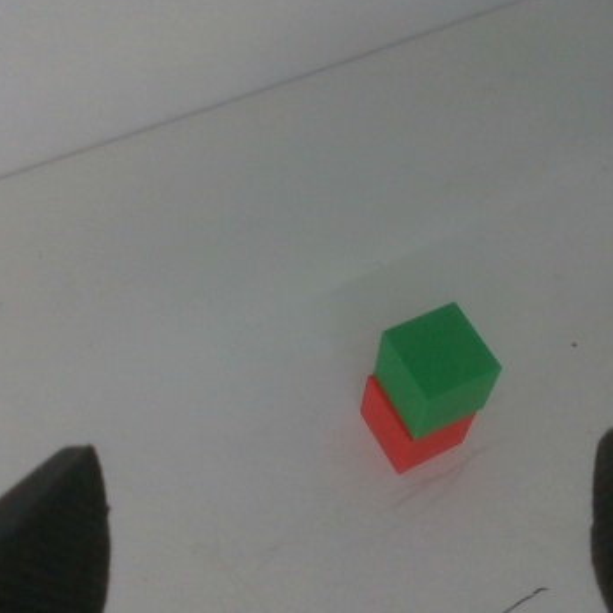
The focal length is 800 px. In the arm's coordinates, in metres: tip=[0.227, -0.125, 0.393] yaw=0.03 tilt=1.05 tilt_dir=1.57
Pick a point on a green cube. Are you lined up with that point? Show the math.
Green cube: pixel (438, 368)
Going straight down, the gripper lands: below the image
Offset right in the image ≈ 0.066 m
Offset up in the image ≈ 0.186 m
Image right, in the arm's axes = (cos(yaw), sin(yaw)) = (cos(0.03), sin(0.03)) = (1.000, 0.030)
Image up, in the arm's axes = (-sin(yaw), cos(yaw)) = (-0.030, 1.000)
Move = offset right * image right + offset up * image up = 0.066 * (1.000, 0.030) + 0.186 * (-0.030, 1.000) = (0.060, 0.188) m
Goal = tip + move = (0.227, -0.125) + (0.060, 0.188) = (0.287, 0.063) m
Length of the move = sqrt(0.060^2 + 0.188^2) = 0.197 m
Lined up (within 0.02 m)? 0.197 >= 0.02, so no
